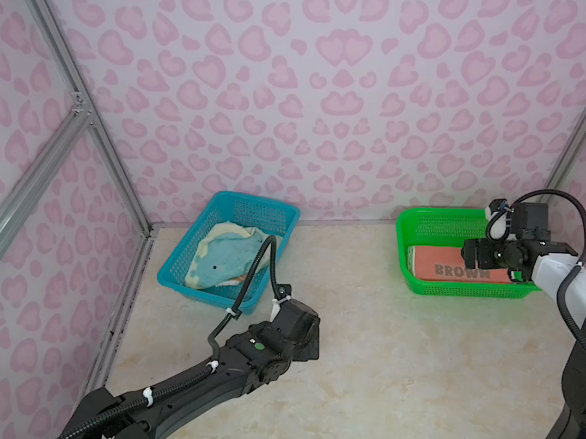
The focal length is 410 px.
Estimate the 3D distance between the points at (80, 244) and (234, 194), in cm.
41.7
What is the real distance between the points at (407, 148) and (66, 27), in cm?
81.6
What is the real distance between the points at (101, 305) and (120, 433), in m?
0.736
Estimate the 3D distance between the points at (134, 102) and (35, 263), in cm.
43.2
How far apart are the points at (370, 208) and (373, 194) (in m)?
0.050
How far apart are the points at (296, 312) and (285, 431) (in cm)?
34.0
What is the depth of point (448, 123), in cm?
102.6
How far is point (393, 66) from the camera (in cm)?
91.5
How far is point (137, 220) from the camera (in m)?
1.219
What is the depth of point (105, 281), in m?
1.070
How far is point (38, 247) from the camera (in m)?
0.825
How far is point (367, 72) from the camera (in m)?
0.930
